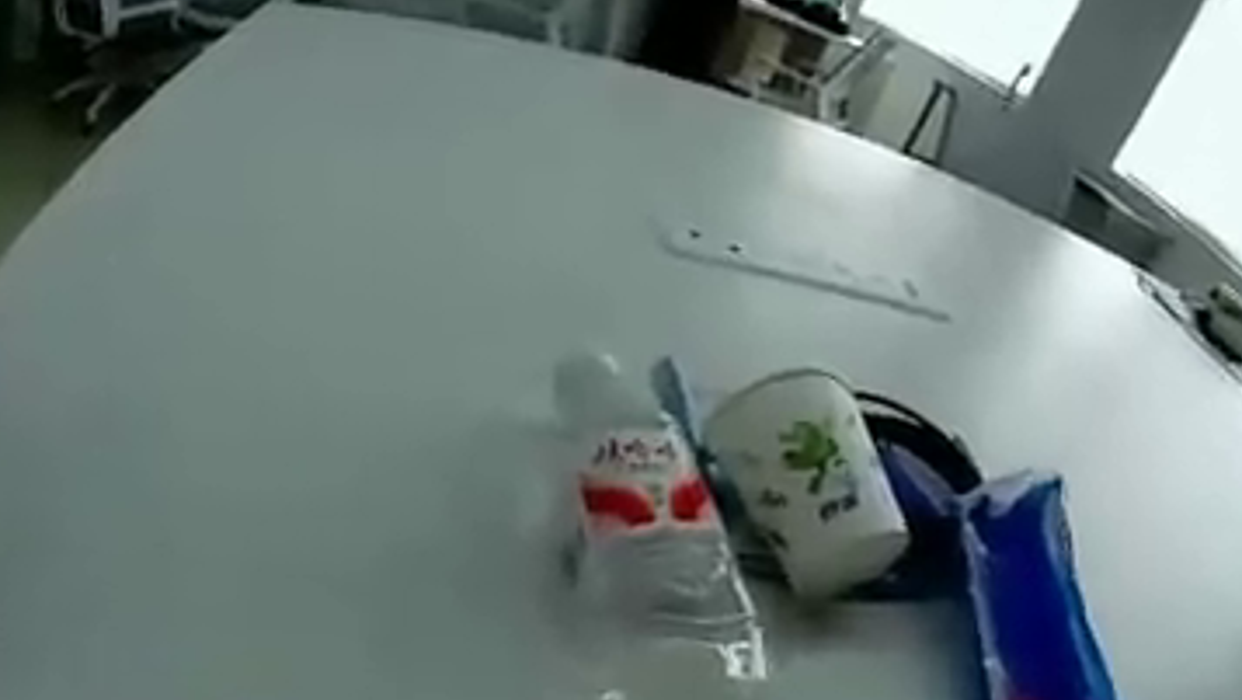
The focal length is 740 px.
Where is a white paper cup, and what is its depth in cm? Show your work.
Position in the image: (794, 447)
Edges: (761, 380), (862, 583)
Apparent size = sqrt((862 - 761)**2 + (583 - 380)**2) = 227 px
Physical size ~ 9.4 cm
Distance from the camera = focal length * physical size / apparent size = 740 * 9.4 / 227 = 30.6 cm
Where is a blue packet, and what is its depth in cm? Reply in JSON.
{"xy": [1041, 673], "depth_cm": 30.0}
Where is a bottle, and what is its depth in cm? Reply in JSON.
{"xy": [673, 632], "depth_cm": 28.3}
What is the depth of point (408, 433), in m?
0.306
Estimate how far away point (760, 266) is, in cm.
56.8
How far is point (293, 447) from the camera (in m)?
0.275
